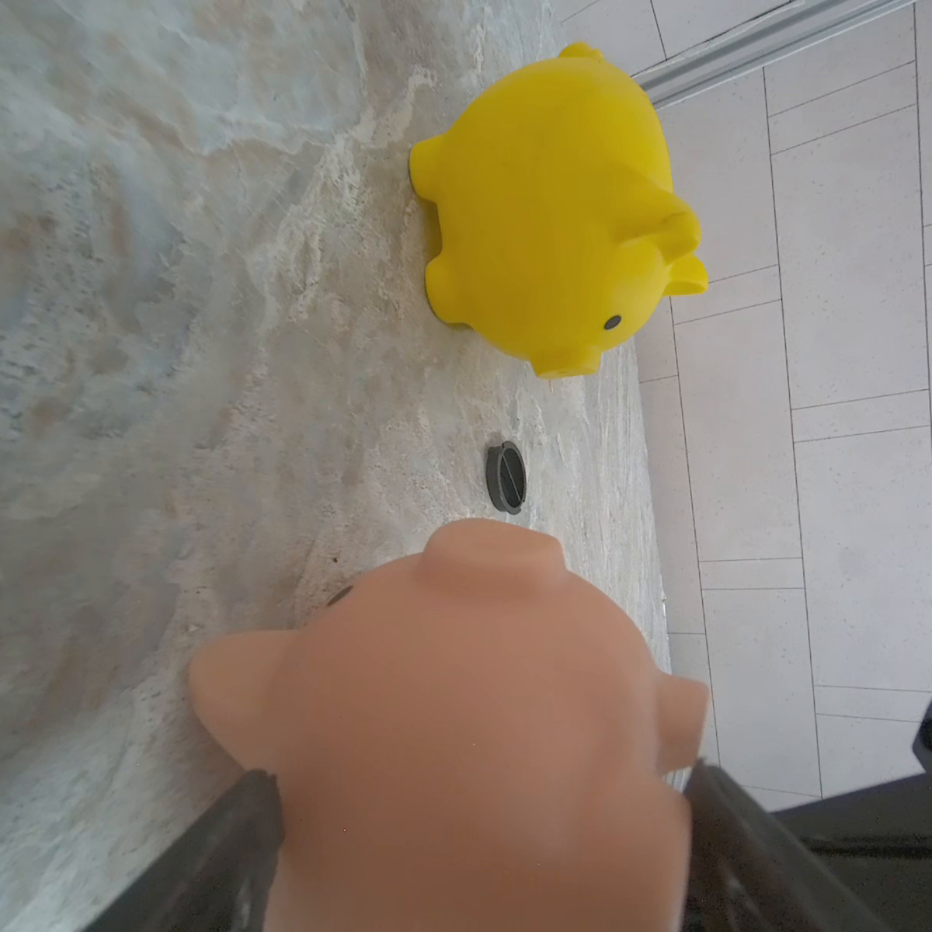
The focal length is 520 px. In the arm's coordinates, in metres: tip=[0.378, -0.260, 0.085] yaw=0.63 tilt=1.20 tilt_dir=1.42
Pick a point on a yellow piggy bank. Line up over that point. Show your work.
Yellow piggy bank: pixel (568, 227)
Where the gripper would land: (225, 747)
Gap right in the image ≈ 0.072 m
Gap up in the image ≈ 0.164 m
Image right, in the arm's axes = (cos(yaw), sin(yaw)) = (cos(0.63), sin(0.63)) = (0.808, 0.589)
Image up, in the arm's axes = (-sin(yaw), cos(yaw)) = (-0.589, 0.808)
Move = gap right × image right + gap up × image up = 0.072 × (0.808, 0.589) + 0.164 × (-0.589, 0.808) = (-0.038, 0.175) m
Goal = tip + move = (0.378, -0.260) + (-0.038, 0.175) = (0.340, -0.085) m
Distance to move = √((-0.038)² + 0.175²) = 0.179 m
Lined up before moving (within 0.02 m)? 0.179 ≥ 0.02, so no
